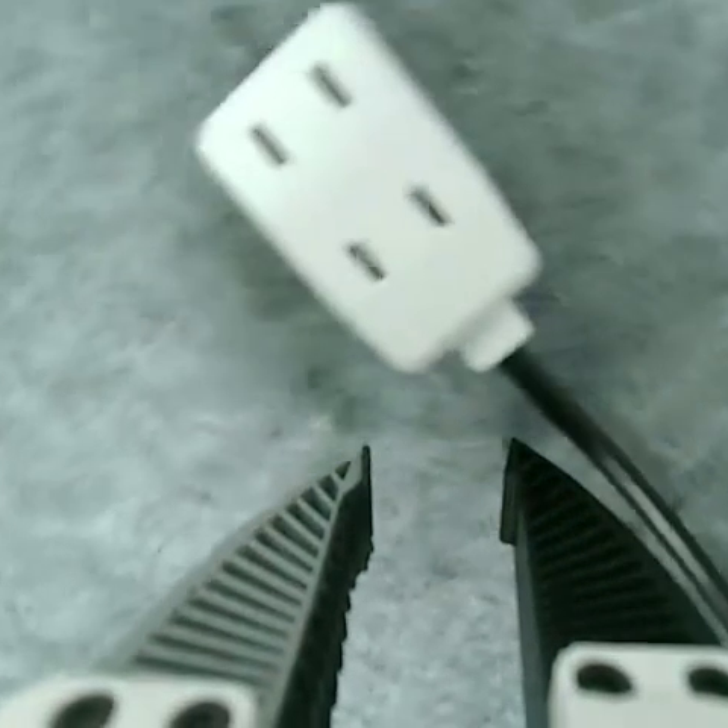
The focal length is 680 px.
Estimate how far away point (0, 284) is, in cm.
12.8
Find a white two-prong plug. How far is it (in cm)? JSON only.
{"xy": [329, 147], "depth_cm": 9.8}
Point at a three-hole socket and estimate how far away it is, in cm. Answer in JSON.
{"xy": [323, 76], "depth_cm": 9.6}
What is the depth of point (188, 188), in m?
0.12
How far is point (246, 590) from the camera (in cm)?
9.0
